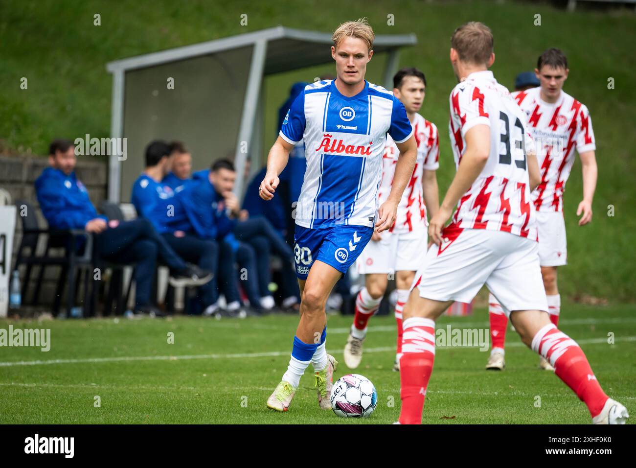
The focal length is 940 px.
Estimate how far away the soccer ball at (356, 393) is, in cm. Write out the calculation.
Edges: (330, 395), (377, 395)
Actual size ≈ 29.2 cm
Size in the image = 377 − 330 = 47 px
Distance = focal length × actual size / size in the image = 940 × 29.2 / 47 = 584.0 cm
